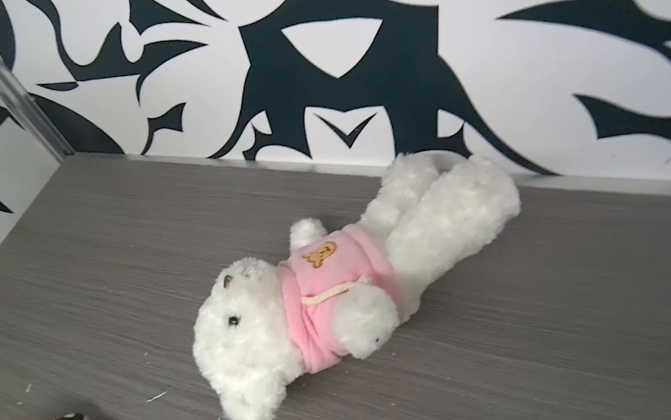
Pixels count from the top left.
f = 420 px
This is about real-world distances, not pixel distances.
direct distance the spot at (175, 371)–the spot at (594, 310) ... 430 millimetres
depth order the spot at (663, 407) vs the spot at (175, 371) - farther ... the spot at (175, 371)
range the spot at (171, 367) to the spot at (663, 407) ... 460 millimetres
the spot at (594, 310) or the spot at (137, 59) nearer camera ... the spot at (594, 310)
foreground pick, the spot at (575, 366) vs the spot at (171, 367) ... the spot at (575, 366)
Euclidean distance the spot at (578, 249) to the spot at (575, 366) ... 120 millimetres
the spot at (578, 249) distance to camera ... 445 millimetres
